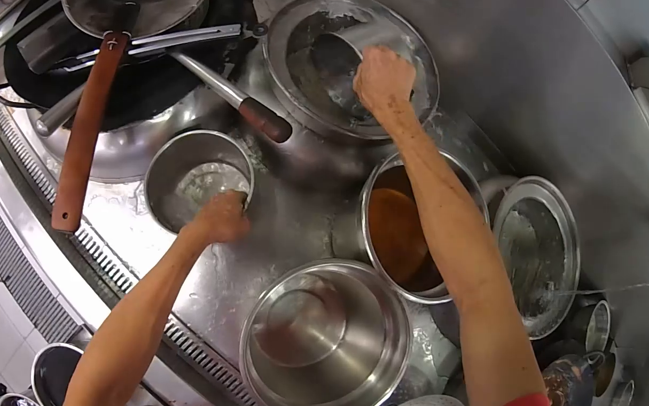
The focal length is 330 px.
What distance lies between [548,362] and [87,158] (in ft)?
3.009

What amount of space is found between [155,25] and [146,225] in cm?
37.5

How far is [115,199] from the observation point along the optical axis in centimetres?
54.3

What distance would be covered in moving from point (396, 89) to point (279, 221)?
1.093ft

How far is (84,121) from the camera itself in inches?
13.89

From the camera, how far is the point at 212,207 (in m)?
0.430

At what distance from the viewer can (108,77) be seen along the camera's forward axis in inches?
15.23

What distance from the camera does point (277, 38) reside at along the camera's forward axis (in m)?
0.524

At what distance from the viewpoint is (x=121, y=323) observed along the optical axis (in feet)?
0.893

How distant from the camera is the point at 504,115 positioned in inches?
26.21

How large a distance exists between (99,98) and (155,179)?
0.534 ft

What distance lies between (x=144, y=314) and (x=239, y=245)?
0.303 m

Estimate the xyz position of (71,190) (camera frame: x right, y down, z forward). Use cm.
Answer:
(-31.7, -1.7, 32.6)

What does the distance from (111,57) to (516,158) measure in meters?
0.858

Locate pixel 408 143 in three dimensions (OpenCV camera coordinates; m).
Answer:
(0.101, -0.069, 0.376)

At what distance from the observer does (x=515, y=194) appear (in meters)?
0.567

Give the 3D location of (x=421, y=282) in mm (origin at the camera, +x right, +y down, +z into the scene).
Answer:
(182, 143, 576)

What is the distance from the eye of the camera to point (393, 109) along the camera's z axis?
39.7 cm
